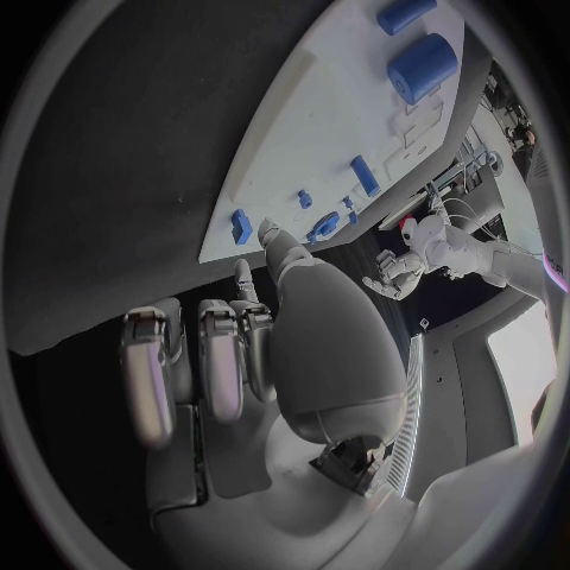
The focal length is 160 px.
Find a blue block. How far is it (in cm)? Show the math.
Position in the image: (361, 169)
Edges: (355, 158), (375, 194)
Size in the image = sqrt((375 - 355)^2 + (194 - 158)^2) = 41 px
Real size: about 3.9 cm
Distance = focal length * real size / size in the image = 160 * 3.9 / 41 = 15.2 cm
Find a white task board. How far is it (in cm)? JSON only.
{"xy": [314, 125], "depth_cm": 9.2}
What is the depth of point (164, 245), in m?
0.14
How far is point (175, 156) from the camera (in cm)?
8.0
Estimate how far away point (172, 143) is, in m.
0.07
